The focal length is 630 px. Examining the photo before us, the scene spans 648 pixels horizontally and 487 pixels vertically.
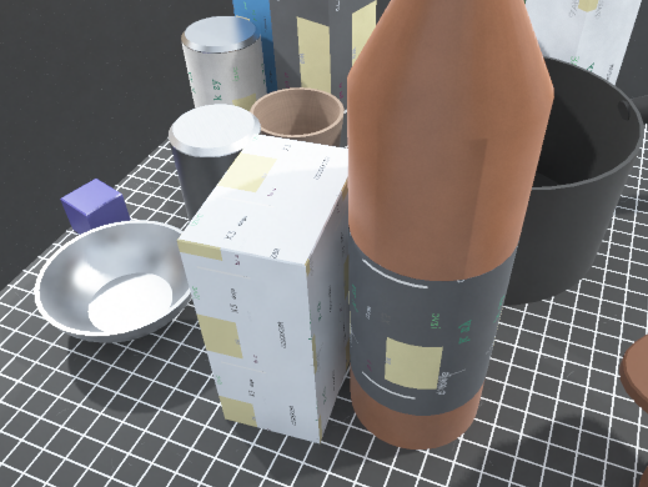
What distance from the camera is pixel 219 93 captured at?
23.82 inches

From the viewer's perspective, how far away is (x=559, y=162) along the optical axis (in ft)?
1.885

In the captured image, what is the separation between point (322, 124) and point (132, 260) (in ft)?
0.656

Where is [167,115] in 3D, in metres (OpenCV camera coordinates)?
(-0.539, -0.441, 2.209)

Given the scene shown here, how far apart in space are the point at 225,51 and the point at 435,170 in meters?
0.384

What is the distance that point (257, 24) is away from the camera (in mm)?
628

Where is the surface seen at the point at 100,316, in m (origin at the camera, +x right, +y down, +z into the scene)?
(-0.170, 0.056, 0.484)

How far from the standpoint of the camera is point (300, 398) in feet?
1.217

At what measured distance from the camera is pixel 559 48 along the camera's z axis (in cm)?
55.4

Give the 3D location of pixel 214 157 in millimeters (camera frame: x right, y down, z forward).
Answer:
(-75, -59, 437)

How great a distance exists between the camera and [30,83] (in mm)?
2407

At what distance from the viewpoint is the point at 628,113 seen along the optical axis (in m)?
0.475

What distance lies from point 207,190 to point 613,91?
12.89 inches

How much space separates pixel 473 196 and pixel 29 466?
0.326 m

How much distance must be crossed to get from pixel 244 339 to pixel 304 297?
5.9cm

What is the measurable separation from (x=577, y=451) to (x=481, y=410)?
64mm

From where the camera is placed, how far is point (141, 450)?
0.403 metres

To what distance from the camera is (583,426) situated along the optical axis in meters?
0.401
